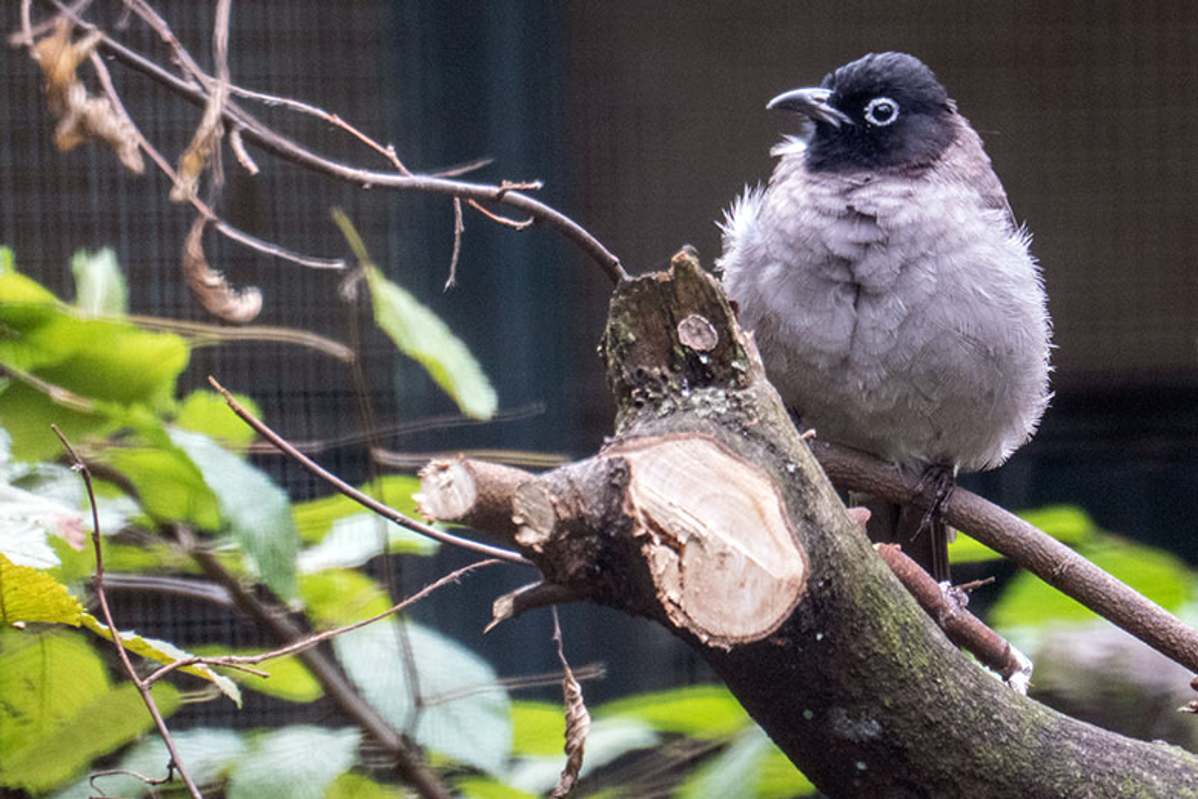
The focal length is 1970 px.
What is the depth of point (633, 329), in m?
0.396
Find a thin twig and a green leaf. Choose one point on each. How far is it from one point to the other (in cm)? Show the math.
Thin twig: pixel (320, 635), depth ~ 44.6 cm
Green leaf: pixel (423, 334), depth ~ 47.9 cm
Difference across the image ~ 7.2 cm
Depth difference = 47.9 - 44.6 = 3.3 cm
Straight-line distance = sqrt(difference across the image**2 + depth difference**2) = sqrt(7.2**2 + 3.3**2) = 7.9 cm
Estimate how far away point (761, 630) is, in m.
0.378
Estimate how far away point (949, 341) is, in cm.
58.2
